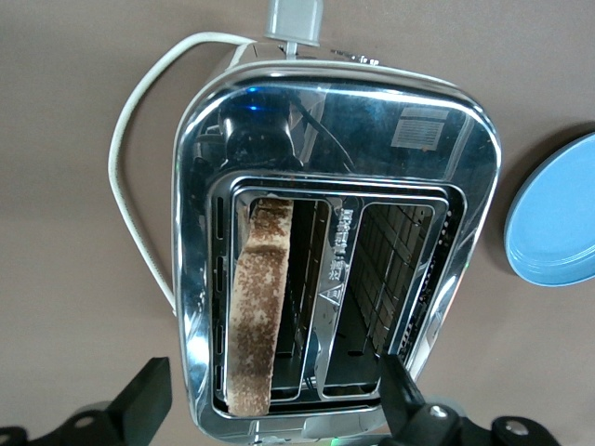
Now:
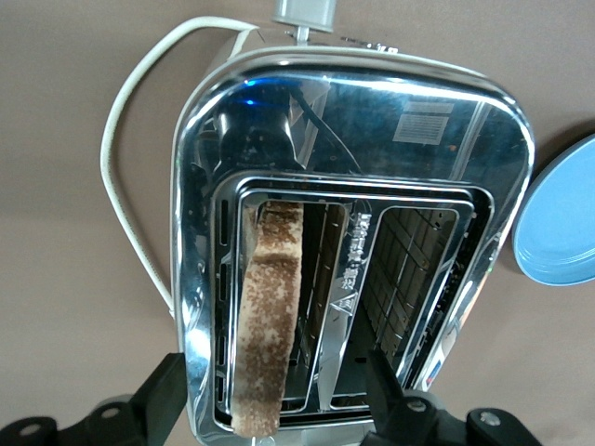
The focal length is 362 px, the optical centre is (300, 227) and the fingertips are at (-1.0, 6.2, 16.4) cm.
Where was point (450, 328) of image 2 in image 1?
[433, 321]
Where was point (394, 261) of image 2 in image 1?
[383, 258]
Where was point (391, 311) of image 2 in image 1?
[381, 306]
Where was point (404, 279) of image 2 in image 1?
[392, 274]
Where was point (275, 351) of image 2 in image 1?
[263, 330]
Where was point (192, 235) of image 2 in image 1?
[191, 230]
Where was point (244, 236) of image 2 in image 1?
[238, 231]
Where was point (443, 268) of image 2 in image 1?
[424, 261]
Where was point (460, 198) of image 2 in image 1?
[436, 195]
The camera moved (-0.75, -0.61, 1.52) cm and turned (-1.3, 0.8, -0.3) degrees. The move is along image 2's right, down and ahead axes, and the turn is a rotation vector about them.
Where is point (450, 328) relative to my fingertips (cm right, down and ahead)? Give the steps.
Match in image 1: (433, 321)
Lens distortion: small
With the camera's turn undone = (433, 321) rotated by (1.3, -0.8, 0.3) degrees = (426, 313)
Parallax in x = 426 - 450 = -24 px
Pixels from centre = 426 - 300 = 126 px
Depth = (focal length * move right - pixels from centre * move ahead) / parallax = (362 * (-0.75) - 126 * 1.52) / (-24) = (-271.5 - 191.52) / (-24) = -463.02 / (-24) = 19.3 cm
Right of the camera: about 8.1 cm
Down from the camera: about 5.5 cm
Offset = (right, down, depth) - fingertips = (8.1, 5.5, 19.3) - (-1.0, 6.2, 16.4) = (9.1, -0.7, 2.9) cm
If I closed now, would that point be between the fingertips? no
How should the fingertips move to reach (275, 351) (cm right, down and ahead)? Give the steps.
Match in image 1: (263, 330)
Lens distortion: small
With the camera's turn undone = (263, 330) rotated by (1.3, -0.8, 0.3) degrees = (258, 321)
Parallax in y = 321 - 351 = -30 px
Pixels from centre = 321 - 227 = 94 px
Depth = (focal length * move down - pixels from centre * move ahead) / parallax = (362 * (-0.61) - 94 * 1.52) / (-30) = (-220.82 - 142.88) / (-30) = -363.7 / (-30) = 12.1 cm
Right of the camera = (x - centre x) * depth / focal length = (275 - 300) * 12.1 / 362 = -0.8 cm
Down from the camera = (y - centre y) * depth / focal length = (351 - 227) * 12.1 / 362 = 4.1 cm
Offset = (right, down, depth) - fingertips = (-0.8, 4.1, 12.1) - (-1.0, 6.2, 16.4) = (0.2, -2.1, -4.3) cm
If I closed now, would that point be between the fingertips? no
